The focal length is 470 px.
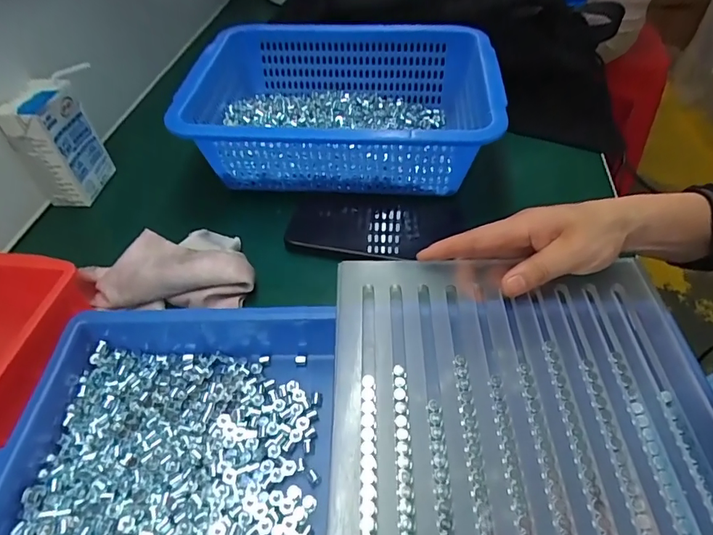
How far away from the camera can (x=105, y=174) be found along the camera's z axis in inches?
20.50

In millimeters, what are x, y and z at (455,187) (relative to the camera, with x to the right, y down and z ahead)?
(98, -79, 468)

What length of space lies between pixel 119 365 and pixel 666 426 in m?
0.359

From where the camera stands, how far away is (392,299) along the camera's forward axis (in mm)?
336

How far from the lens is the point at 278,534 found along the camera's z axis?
0.276 m

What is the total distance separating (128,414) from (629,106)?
1.416 meters

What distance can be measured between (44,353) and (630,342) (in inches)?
16.00

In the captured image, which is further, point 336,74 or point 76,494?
point 336,74

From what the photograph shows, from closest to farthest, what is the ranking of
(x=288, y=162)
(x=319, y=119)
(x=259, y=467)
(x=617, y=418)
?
(x=617, y=418)
(x=259, y=467)
(x=288, y=162)
(x=319, y=119)

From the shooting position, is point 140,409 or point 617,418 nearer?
point 617,418

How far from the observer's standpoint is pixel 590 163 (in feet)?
1.727

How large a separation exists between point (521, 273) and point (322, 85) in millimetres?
392

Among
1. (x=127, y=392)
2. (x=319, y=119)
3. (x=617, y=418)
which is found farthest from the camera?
(x=319, y=119)

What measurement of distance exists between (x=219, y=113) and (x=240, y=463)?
376mm

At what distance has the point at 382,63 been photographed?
57.7 centimetres

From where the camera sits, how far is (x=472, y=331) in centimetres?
33.1

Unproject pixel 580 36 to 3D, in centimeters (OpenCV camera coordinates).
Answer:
(29.0, -29.8, 61.1)

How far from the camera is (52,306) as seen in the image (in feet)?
1.153

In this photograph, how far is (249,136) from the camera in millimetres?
409

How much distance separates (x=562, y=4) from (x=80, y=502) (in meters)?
0.712

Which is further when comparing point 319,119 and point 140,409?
point 319,119

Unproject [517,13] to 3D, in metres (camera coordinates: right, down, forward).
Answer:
(0.203, -0.319, 0.594)

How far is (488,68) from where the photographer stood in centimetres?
48.2
